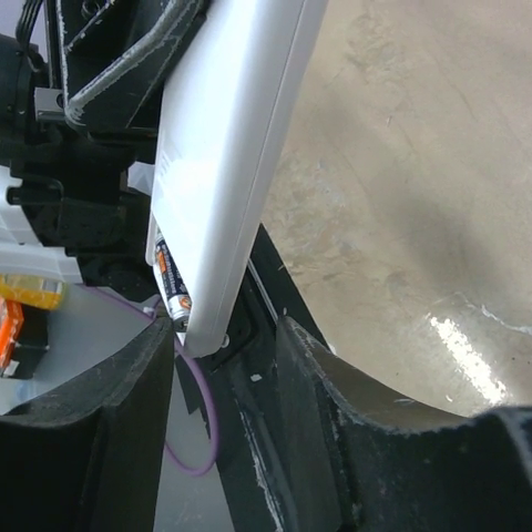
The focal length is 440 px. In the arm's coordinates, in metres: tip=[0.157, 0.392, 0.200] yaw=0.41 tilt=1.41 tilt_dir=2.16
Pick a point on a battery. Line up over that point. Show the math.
Battery: at (178, 304)
Where the gripper would land: (224, 325)
Gap right in the picture ~ 0.000 m
Gap up in the picture ~ 0.002 m
Picture right, in the arm's axes = (cos(yaw), sin(yaw)) = (cos(0.41), sin(0.41)) = (0.917, 0.399)
Picture up, in the arm's axes = (-sin(yaw), cos(yaw)) = (-0.399, 0.917)
Move = gap right * picture right + gap up * picture up = 0.000 * (0.917, 0.399) + 0.002 * (-0.399, 0.917) = (-0.001, 0.002) m
New position = tip + move = (0.157, 0.392) + (-0.001, 0.002) = (0.156, 0.394) m
Distance to move = sqrt((-0.001)**2 + 0.002**2) = 0.002 m
Lined up already (within 0.02 m)? 0.002 < 0.02, so yes
